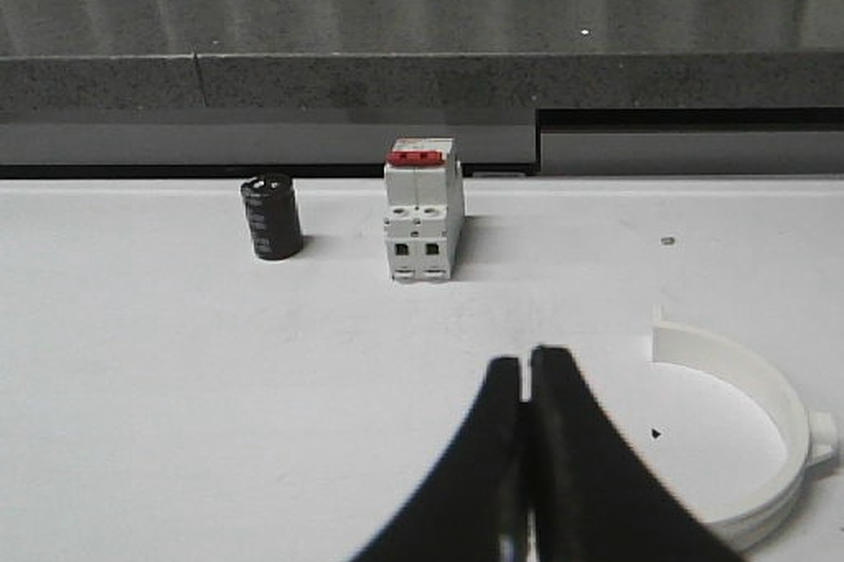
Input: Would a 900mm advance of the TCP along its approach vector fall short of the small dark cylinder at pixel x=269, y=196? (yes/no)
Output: No
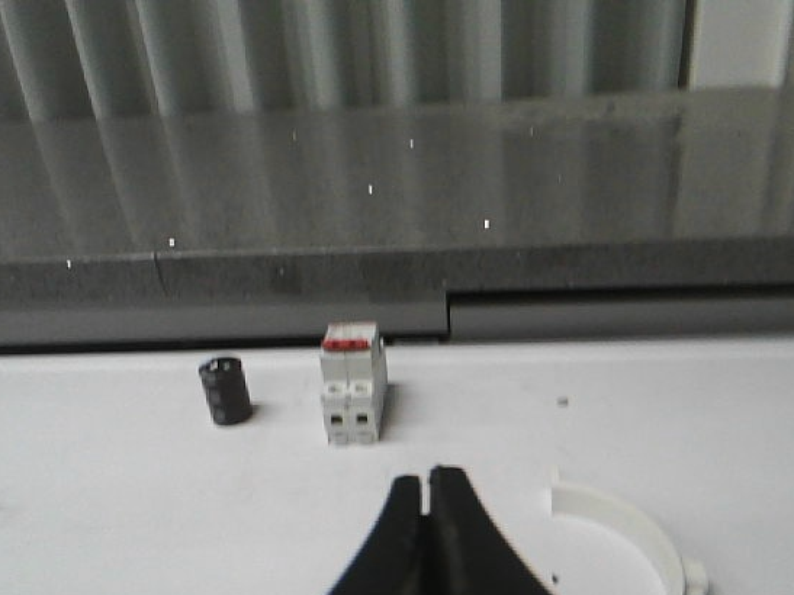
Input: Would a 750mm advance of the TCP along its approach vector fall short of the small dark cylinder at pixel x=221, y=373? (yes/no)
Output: No
